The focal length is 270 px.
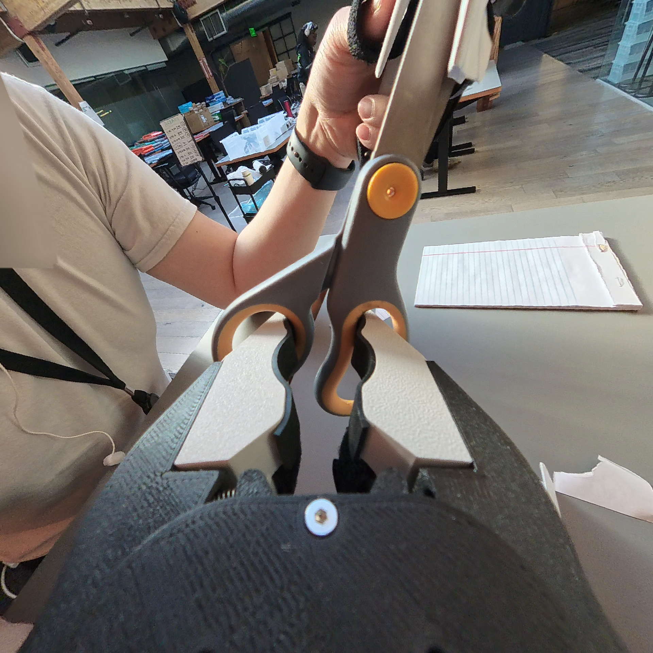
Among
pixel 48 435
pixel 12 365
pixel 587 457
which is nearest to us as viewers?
pixel 587 457

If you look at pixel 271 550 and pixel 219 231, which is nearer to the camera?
pixel 271 550

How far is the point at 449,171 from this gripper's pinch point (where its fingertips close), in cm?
352.7

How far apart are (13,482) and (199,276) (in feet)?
0.88

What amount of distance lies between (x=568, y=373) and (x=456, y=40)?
26.2cm

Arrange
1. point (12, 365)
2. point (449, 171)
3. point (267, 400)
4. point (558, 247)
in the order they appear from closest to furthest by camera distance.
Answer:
point (267, 400)
point (12, 365)
point (558, 247)
point (449, 171)

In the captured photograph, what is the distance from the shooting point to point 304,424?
0.893 feet

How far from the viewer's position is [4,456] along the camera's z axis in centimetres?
24.8

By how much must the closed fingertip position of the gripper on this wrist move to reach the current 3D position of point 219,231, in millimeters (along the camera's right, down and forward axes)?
(-138, -111, 203)

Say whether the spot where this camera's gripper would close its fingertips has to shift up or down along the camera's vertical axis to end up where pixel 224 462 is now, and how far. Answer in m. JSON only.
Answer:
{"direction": "down", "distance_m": 0.045}

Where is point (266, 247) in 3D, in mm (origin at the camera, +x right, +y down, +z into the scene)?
(-71, -93, 323)

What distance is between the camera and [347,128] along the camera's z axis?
22.2cm

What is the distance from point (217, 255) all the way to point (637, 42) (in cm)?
543.8

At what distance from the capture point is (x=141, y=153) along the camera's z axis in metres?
4.36

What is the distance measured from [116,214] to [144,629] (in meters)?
0.37

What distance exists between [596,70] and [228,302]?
20.656 feet

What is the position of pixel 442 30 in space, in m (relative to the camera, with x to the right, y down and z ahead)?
(0.035, -0.090, 0.083)

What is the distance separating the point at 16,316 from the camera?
242 millimetres

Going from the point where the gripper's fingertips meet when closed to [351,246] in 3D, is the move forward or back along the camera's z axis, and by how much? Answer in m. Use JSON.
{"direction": "back", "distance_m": 0.049}

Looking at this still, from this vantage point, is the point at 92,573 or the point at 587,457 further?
the point at 587,457

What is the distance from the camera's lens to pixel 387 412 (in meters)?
0.07

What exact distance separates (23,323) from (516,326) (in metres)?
0.47

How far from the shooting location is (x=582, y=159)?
2.39m

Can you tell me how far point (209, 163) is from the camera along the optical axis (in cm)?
449.4

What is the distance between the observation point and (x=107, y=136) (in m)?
0.29

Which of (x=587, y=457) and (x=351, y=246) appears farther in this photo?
(x=587, y=457)

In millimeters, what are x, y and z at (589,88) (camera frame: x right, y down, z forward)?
(3347, -3027, 3486)
